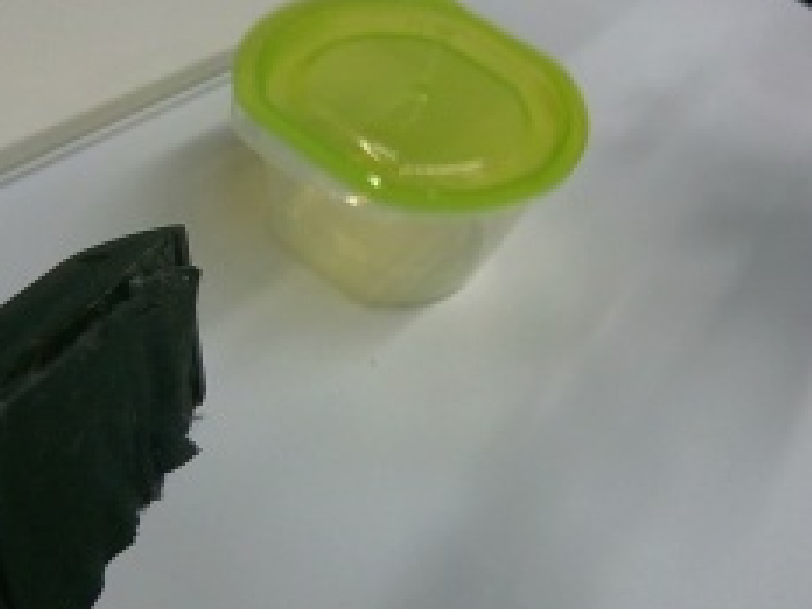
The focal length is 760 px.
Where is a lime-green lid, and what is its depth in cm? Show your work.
Location: (418, 103)
Opposite edges: (273, 14), (552, 187)
Apparent span = sqrt((552 - 273)^2 + (187 - 14)^2) = 328 px
Actual span: about 9.8 cm
Depth = focal length * actual span / apparent span = 760 * 9.8 / 328 = 22.7 cm
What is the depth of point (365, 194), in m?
0.188
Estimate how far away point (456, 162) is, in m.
0.213
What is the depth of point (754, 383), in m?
0.264
